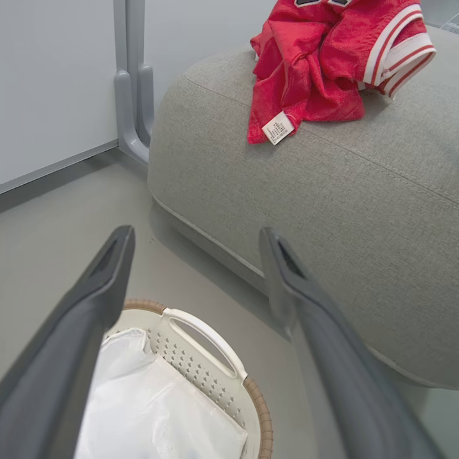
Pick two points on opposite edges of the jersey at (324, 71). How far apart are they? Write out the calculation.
Physical span: about 18.1 cm
Edge pixels: (253, 71), (417, 71)
Span in pixels = 417 - 253 = 164 px
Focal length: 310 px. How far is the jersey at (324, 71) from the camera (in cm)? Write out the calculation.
Distance from the camera = focal length * physical span / span in pixels = 310 * 18.1 / 164 = 34.2 cm
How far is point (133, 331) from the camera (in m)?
0.41
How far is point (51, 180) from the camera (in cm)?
75.0
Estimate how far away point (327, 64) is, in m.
0.33
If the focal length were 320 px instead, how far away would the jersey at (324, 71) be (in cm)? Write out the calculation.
Distance from the camera = focal length * physical span / span in pixels = 320 * 18.1 / 164 = 35.3 cm
